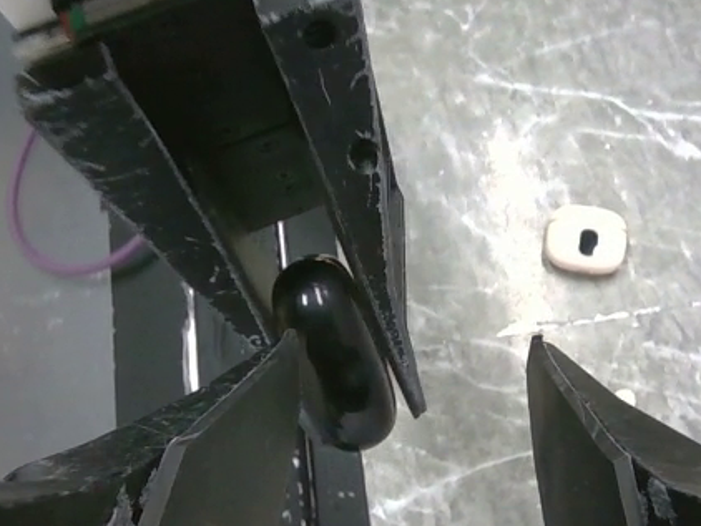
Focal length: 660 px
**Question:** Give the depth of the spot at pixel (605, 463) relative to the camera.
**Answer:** About 7.8 centimeters.

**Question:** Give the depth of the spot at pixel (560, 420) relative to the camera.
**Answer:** About 10.4 centimeters.

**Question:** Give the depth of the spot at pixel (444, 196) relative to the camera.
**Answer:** About 46.7 centimeters.

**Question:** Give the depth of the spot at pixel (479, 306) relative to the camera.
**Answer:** About 44.0 centimeters.

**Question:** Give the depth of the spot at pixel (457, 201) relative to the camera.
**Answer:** About 46.5 centimeters.

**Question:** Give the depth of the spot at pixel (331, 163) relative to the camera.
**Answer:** About 16.5 centimeters.

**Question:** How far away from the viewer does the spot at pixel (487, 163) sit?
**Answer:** About 47.0 centimeters.

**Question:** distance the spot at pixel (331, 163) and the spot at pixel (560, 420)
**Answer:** About 8.9 centimeters.

